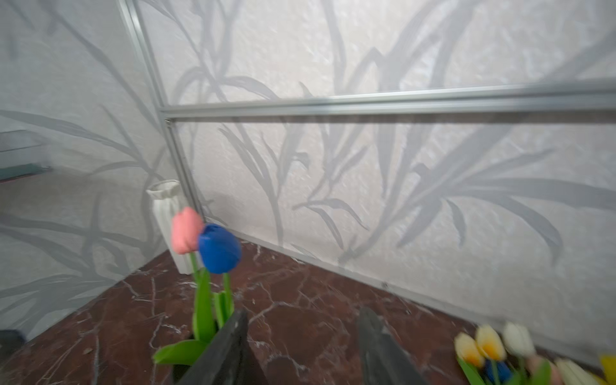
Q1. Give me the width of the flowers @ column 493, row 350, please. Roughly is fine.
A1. about 3 cm

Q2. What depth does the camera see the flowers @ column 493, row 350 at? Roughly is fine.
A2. about 33 cm

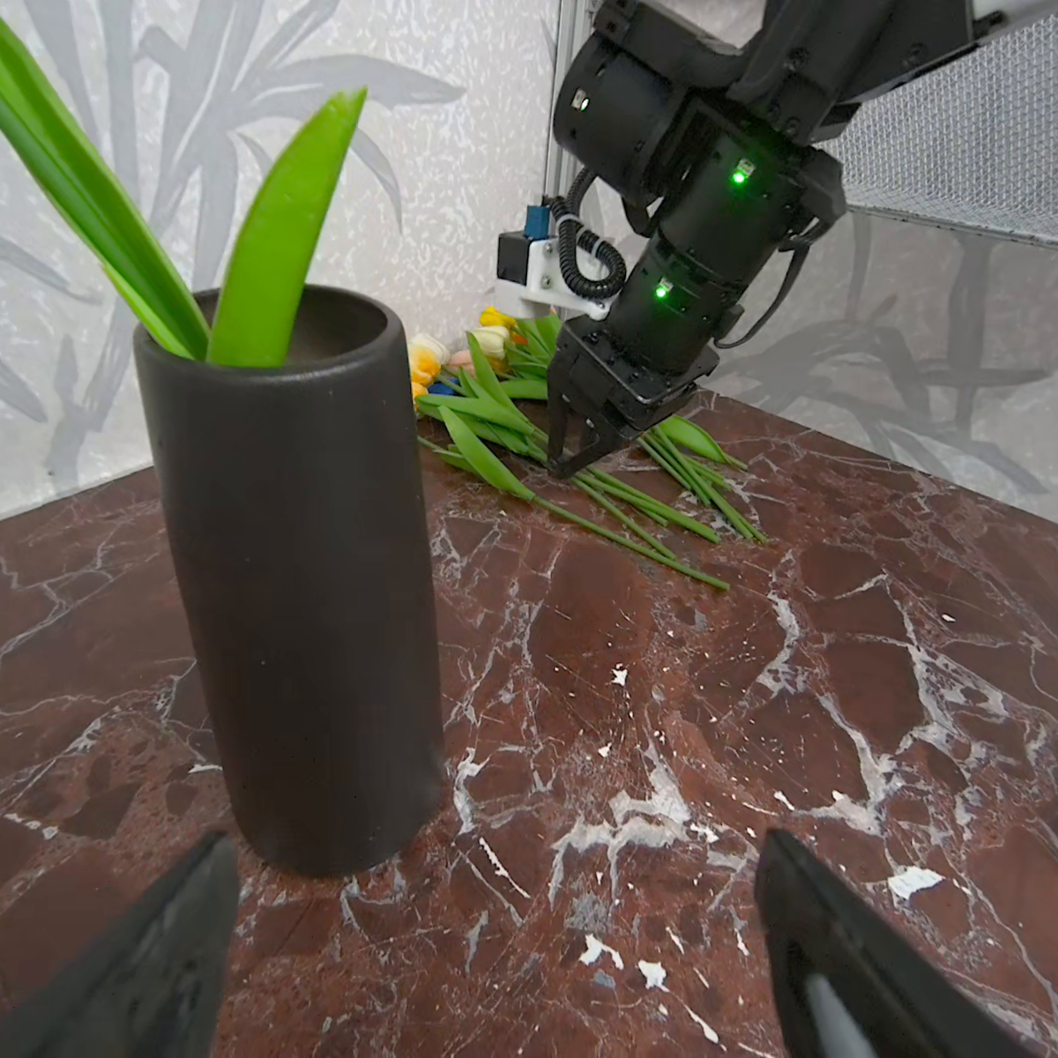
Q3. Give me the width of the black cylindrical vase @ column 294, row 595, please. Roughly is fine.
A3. about 8 cm

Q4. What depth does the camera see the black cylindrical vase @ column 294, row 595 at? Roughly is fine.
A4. about 17 cm

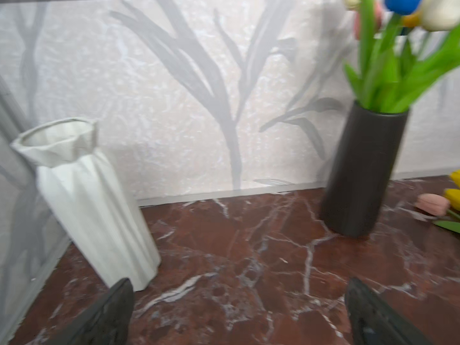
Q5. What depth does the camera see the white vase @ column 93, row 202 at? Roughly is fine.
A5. about 23 cm

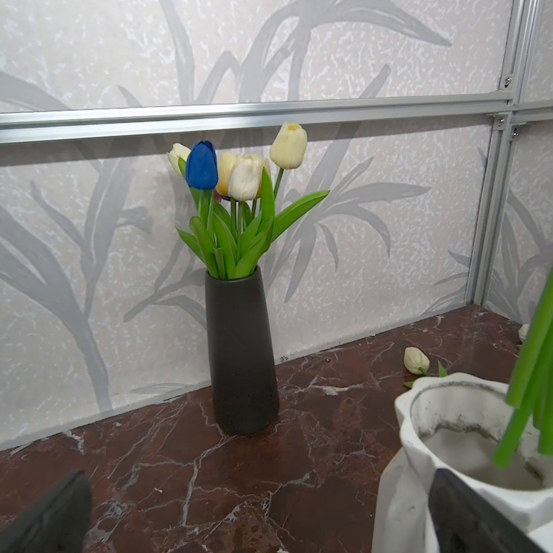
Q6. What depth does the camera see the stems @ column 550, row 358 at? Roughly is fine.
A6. about 11 cm

